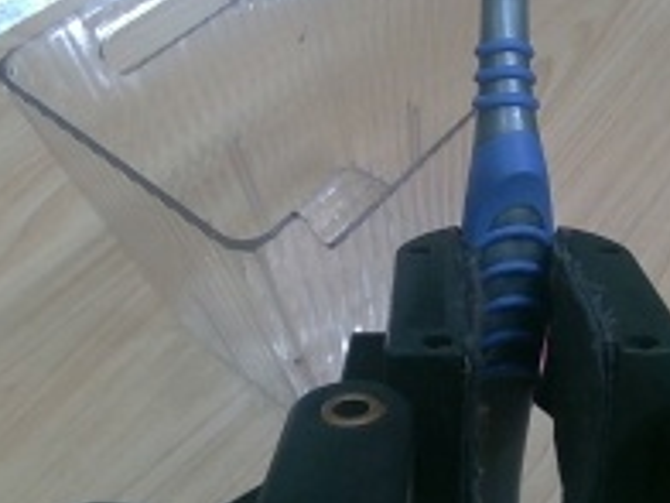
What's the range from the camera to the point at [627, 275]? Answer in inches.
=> 3.5 inches
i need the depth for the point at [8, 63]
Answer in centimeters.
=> 19.7 centimeters
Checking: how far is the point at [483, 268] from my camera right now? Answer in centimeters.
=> 10.4 centimeters
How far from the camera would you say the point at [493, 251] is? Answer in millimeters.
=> 105 millimeters
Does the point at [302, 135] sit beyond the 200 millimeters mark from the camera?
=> yep
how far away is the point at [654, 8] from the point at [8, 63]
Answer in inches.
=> 11.9 inches
